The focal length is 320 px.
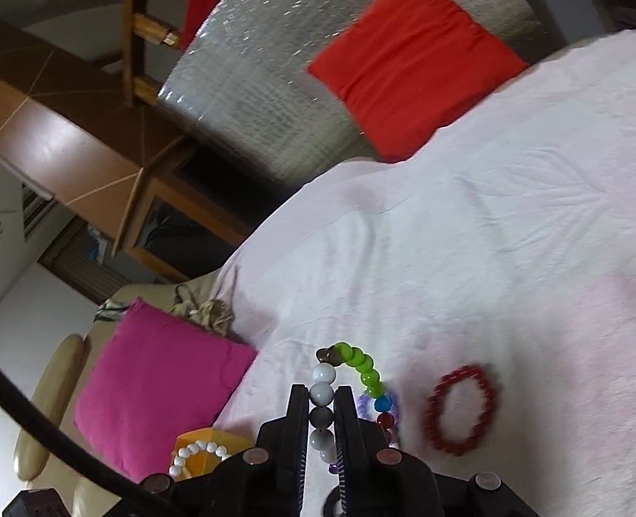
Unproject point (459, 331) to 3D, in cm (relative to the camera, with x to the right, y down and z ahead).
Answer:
(11.4, 5.5, 23.6)

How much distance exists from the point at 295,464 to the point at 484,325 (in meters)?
0.20

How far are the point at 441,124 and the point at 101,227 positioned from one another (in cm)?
113.5

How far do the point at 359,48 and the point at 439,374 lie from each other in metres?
0.74

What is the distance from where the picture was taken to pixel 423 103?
583 mm

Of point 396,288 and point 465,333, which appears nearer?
point 465,333

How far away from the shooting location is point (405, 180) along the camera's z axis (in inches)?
19.66

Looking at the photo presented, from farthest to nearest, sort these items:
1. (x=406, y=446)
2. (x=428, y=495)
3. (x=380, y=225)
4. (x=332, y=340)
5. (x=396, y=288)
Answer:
(x=380, y=225) > (x=332, y=340) > (x=396, y=288) > (x=406, y=446) > (x=428, y=495)

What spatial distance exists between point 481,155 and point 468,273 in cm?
19.5

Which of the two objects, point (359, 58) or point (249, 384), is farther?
point (359, 58)

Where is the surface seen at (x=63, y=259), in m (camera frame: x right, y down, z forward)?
(-3.639, -0.151, 3.573)

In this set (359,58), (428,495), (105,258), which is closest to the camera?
(428,495)

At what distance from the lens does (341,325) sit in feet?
1.28

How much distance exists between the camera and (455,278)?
0.28 m

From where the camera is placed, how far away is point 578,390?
5.22 inches

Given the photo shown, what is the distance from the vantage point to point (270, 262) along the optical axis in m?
0.63

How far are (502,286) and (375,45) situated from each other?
662 mm

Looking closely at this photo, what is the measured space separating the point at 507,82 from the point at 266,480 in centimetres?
68.0

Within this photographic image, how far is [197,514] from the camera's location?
0.05 metres

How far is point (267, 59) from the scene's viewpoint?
76.8 centimetres

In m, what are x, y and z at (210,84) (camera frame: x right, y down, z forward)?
(-0.311, -0.531, 0.823)

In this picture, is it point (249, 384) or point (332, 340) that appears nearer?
point (332, 340)

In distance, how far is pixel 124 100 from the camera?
0.91m
